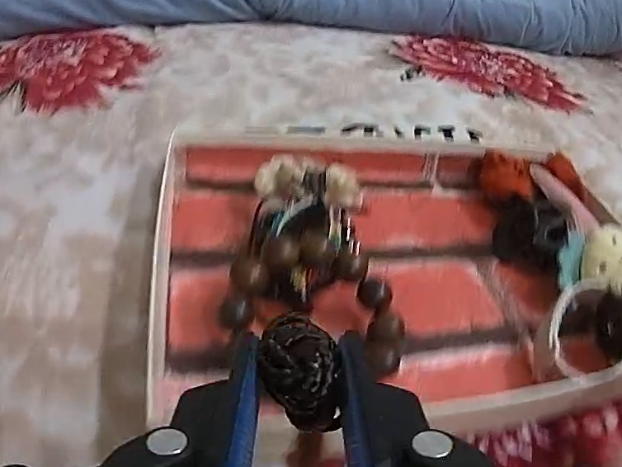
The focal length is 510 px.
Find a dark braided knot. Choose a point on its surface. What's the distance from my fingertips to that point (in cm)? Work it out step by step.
Where the fingertips would meet: at (296, 355), depth ≈ 13.1 cm
Dark braided knot: at (299, 368), depth ≈ 12.0 cm
Forward = object depth − fingertip depth = 12.0 − 13.1 = -1.1 cm
Right of the fingertips ≈ 0.1 cm
Down from the fingertips ≈ 0.1 cm
Straight-line distance = √(forward² + right² + down²) = √((-1.1)² + 0.1² + 0.1²) = 1.1 cm
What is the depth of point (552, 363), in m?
0.239
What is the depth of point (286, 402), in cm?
12.0
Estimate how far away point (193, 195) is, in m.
0.357
